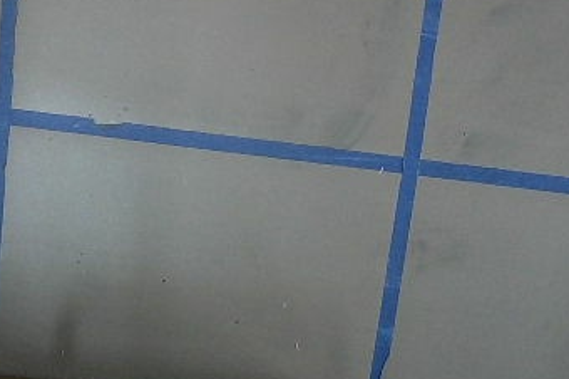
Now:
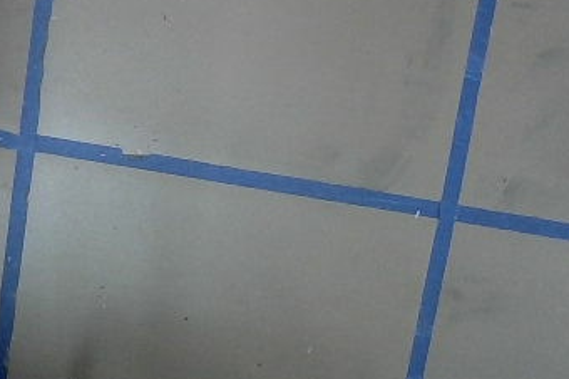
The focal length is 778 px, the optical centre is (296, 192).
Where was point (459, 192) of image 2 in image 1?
[420, 146]
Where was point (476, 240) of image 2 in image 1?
[438, 193]
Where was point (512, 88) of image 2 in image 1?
[467, 44]
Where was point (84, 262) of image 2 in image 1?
[62, 230]
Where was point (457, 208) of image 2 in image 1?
[420, 162]
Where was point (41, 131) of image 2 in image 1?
[14, 105]
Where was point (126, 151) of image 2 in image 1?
[98, 121]
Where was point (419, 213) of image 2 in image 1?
[383, 169]
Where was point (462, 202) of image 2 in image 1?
[424, 156]
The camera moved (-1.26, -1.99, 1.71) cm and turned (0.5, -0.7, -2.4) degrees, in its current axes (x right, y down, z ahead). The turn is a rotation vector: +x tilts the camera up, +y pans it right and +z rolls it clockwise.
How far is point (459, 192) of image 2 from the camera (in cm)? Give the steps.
Match in image 1: (420, 146)
Lens distortion: small
Without the rotation = (420, 146) rotated by (-0.5, 0.7, 2.4) degrees = (431, 158)
Disparity in y = 158 − 192 = -34 px
Pixels from centre = 158 − 192 = -34 px
Depth = (focal length × move down − pixels from centre × move ahead) / disparity = (778 × (-1.99) − (-34) × 1.71) / (-34) = (-1548.22 − (-58.14)) / (-34) = -1490.08 / (-34) = 43.8 cm
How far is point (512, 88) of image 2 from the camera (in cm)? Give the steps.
Match in image 1: (467, 44)
Lens distortion: small
Without the rotation = (467, 44) rotated by (-0.5, 0.7, 2.4) degrees = (483, 58)
Disparity in y = 58 − 88 = -30 px
Pixels from centre = 58 − 192 = -134 px
Depth = (focal length × move down − pixels from centre × move ahead) / disparity = (778 × (-1.99) − (-134) × 1.71) / (-30) = (-1548.22 − (-229.14)) / (-30) = -1319.08 / (-30) = 44.0 cm
